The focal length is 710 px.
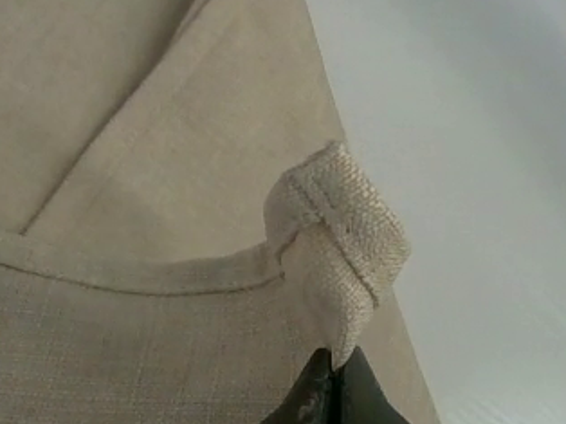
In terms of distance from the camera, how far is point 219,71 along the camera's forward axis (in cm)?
25.7

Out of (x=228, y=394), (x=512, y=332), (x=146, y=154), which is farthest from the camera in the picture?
(x=512, y=332)

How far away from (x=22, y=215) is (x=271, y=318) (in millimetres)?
81

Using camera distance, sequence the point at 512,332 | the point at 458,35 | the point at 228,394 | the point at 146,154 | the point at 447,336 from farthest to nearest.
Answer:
the point at 458,35 > the point at 512,332 > the point at 447,336 > the point at 146,154 > the point at 228,394

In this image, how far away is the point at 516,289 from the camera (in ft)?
1.053

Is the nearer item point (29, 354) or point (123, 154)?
point (29, 354)

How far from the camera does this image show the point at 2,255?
0.198 metres

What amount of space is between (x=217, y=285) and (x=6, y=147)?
0.074 m

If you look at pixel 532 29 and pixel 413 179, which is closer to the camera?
pixel 413 179

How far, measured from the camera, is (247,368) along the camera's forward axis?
21.9cm

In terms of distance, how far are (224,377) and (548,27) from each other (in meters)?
0.307

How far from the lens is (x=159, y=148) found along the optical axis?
0.772ft

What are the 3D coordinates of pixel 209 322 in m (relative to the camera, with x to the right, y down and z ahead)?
(-0.023, 0.035, 0.223)

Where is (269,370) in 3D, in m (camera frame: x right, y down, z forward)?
(-0.004, 0.050, 0.221)

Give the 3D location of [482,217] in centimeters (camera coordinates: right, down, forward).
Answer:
(9.3, 0.3, 32.4)

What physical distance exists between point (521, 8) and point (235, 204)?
0.245 meters

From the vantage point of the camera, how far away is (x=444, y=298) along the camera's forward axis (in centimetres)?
29.3

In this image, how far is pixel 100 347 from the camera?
203 mm

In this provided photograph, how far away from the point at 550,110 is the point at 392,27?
0.378ft

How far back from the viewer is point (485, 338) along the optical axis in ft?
0.980

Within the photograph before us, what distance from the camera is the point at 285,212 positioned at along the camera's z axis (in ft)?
0.456

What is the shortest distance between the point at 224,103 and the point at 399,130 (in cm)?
9.0
